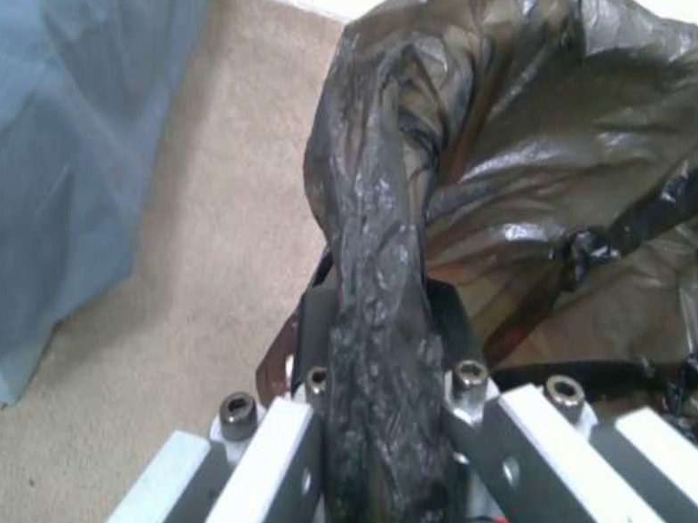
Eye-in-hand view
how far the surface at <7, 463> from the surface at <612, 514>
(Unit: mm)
~515 mm
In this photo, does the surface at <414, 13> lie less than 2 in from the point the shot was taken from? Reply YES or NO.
NO.
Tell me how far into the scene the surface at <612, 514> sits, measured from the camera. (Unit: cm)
It's about 6.6 cm away.
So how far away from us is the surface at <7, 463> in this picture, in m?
Looks like 0.404 m.
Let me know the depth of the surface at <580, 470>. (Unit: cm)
Roughly 7.3 cm.
